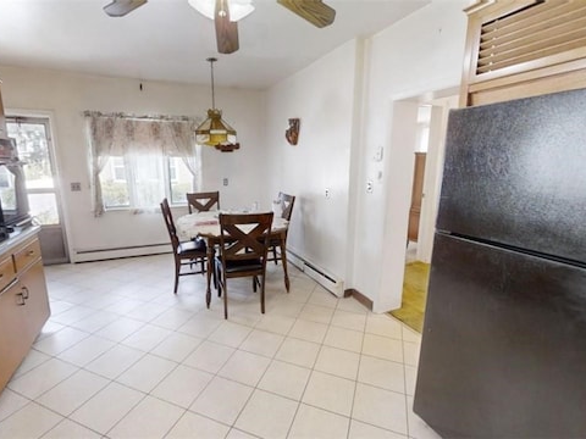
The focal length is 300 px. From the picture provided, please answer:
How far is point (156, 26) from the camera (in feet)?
7.90

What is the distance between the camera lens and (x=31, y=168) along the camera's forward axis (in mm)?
3722

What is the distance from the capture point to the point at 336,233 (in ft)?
10.8

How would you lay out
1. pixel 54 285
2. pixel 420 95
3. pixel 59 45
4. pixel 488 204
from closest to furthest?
pixel 488 204
pixel 420 95
pixel 59 45
pixel 54 285

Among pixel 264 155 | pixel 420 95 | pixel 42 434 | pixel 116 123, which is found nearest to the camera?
pixel 42 434

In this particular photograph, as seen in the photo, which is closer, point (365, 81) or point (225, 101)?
point (365, 81)

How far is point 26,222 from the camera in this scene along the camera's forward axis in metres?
2.44

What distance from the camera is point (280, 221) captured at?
10.9 feet

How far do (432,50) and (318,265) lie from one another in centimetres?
237

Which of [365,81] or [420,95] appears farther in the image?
[365,81]

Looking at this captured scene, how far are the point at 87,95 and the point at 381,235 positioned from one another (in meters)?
4.04

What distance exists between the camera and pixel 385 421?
67.8 inches

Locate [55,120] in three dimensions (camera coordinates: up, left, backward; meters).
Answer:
(1.26, 3.03, -3.69)

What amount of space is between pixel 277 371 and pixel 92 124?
12.7 ft

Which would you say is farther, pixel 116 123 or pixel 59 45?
pixel 116 123

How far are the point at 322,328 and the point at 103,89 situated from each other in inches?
159

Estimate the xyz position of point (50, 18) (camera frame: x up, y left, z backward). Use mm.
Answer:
(1547, 1873, -2236)

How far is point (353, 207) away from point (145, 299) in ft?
7.65

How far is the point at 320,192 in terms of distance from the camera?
3.54 meters

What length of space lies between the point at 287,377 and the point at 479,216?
1535mm

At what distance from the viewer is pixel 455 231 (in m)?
1.35

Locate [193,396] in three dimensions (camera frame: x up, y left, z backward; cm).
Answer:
(-109, 62, -184)

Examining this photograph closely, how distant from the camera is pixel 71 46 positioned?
283cm
